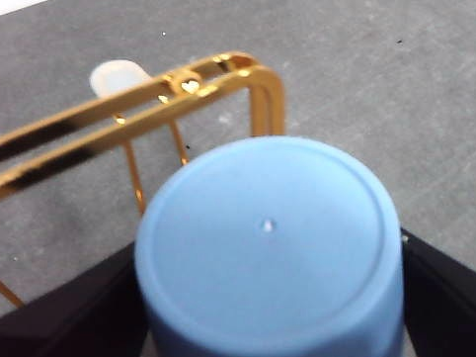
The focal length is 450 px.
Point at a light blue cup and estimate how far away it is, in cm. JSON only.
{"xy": [267, 253], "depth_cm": 8.9}
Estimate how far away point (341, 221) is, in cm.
9.4
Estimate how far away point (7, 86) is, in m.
0.39
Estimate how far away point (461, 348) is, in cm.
9.2
